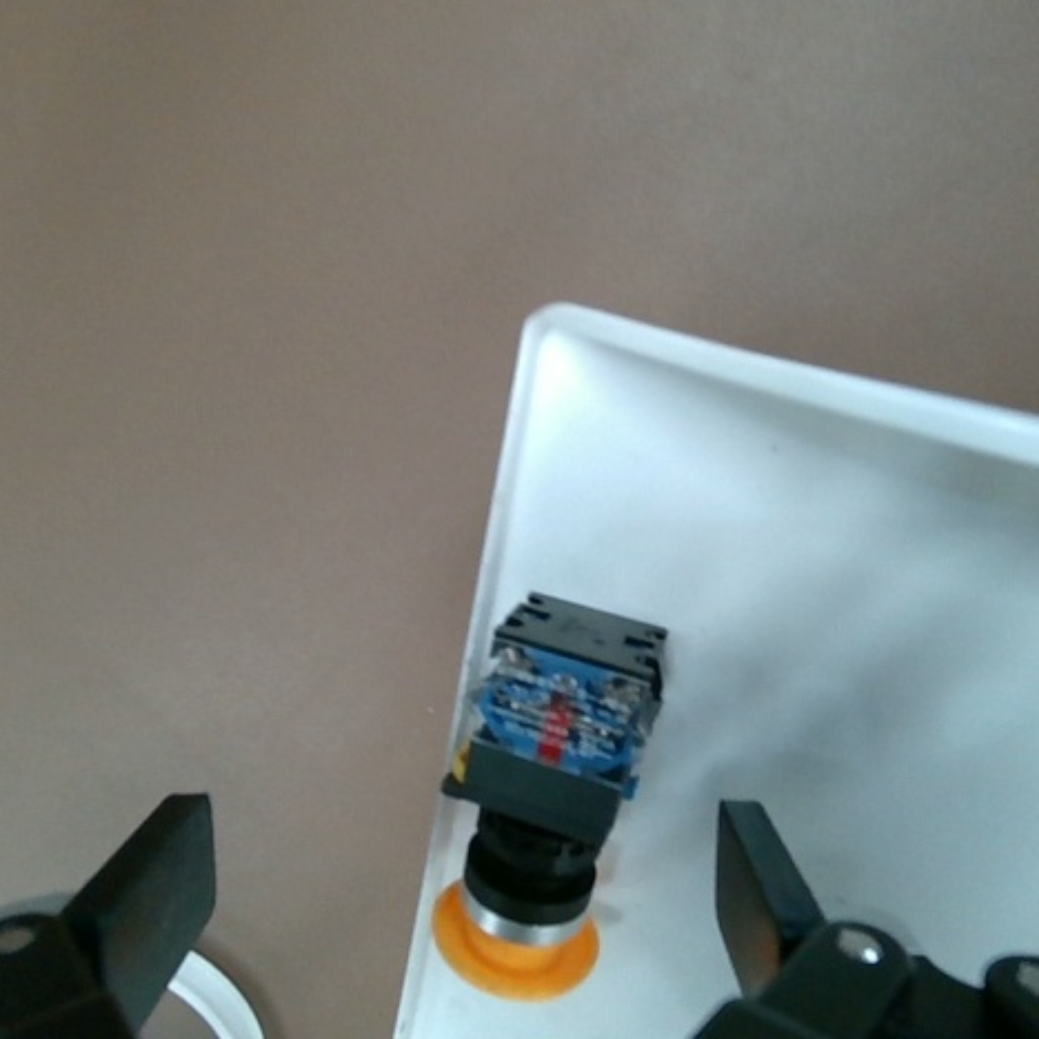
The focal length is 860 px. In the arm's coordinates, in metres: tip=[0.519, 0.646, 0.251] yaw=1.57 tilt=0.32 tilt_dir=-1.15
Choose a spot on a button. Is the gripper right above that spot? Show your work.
Button: at (551, 807)
Spot straight below the gripper: (494, 785)
Error right in the image ~ 0.013 m
Error up in the image ~ -0.003 m
Image right, in the arm's axes = (cos(yaw), sin(yaw)) = (cos(1.57), sin(1.57)) = (0.001, 1.000)
Image up, in the arm's axes = (-sin(yaw), cos(yaw)) = (-1.000, 0.001)
Move = error right * image right + error up * image up = 0.013 * (0.001, 1.000) + (-0.003) * (-1.000, 0.001) = (0.003, 0.013) m
Target = tip + move = (0.519, 0.646) + (0.003, 0.013) = (0.522, 0.659) m
Distance to move = sqrt(0.003**2 + 0.013**2) = 0.013 m
Lined up (within 0.02 m)? 0.013 < 0.02, so yes
